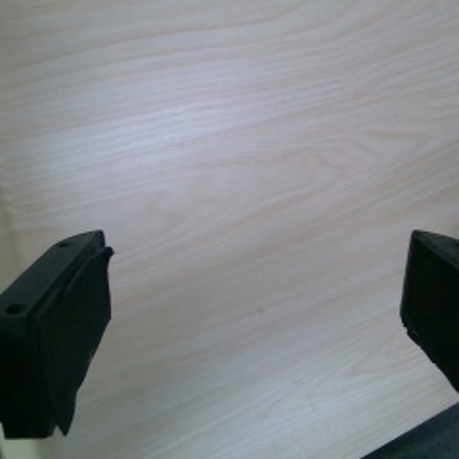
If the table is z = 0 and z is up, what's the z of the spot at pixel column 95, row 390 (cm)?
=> 0 centimeters
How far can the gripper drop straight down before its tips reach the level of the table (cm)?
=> 19 centimeters
